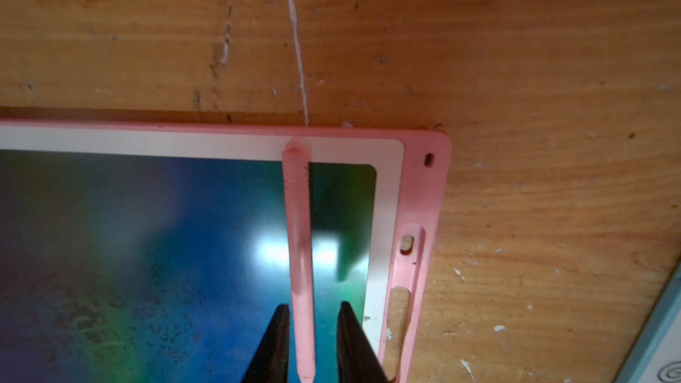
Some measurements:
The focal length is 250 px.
Along the gripper's pointing direction, how far is the fingertip plane from the tablet at (x=126, y=261), in millimetres?
26 mm

What's the lateral misalignment of the tablet at (x=126, y=261) relative to the jaws?
a) left by 90 mm
b) right by 90 mm
a

The distance from the gripper fingertips to the pink stylus is what?
a) 58 mm
b) 89 mm
a

